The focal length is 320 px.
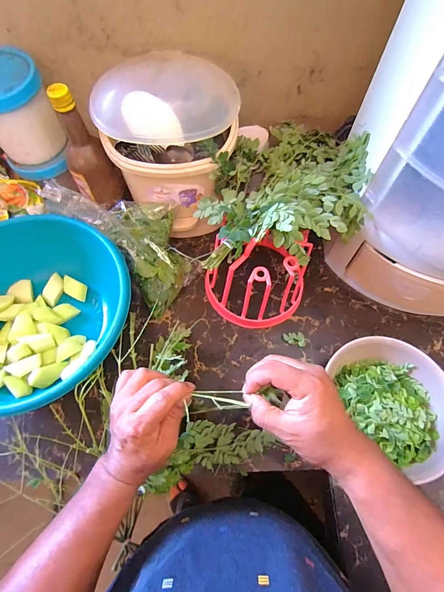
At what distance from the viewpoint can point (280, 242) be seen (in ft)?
1.43

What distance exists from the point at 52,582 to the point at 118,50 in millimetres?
719

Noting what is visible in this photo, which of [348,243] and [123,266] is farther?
[348,243]

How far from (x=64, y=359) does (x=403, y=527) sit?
49.4 centimetres

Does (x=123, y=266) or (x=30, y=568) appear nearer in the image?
(x=30, y=568)

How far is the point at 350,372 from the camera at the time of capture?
49.9cm

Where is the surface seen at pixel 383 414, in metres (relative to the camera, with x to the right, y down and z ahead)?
(0.236, 0.173, 0.462)

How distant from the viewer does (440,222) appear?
39.2 centimetres

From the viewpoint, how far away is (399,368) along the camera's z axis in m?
0.51

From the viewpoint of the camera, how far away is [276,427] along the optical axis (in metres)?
0.31

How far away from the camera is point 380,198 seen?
17.75 inches

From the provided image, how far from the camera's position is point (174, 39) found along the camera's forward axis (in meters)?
0.51

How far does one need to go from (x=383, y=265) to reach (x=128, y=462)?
46.1cm

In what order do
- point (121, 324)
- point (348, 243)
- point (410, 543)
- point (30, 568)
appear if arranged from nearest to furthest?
point (410, 543)
point (30, 568)
point (121, 324)
point (348, 243)

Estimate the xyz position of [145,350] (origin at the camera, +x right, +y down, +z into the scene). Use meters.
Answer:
(-0.134, 0.095, 0.552)

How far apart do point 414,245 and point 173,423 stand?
0.40 m

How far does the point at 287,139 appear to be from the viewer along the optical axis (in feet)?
1.70

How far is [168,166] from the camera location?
49.4 cm

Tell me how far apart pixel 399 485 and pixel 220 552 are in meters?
0.19

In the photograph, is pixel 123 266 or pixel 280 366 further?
pixel 123 266

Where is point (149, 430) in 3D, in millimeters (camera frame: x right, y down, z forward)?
(-77, 143, 336)

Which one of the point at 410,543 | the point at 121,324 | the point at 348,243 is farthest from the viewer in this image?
the point at 348,243

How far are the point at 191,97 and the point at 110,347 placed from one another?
0.37 meters
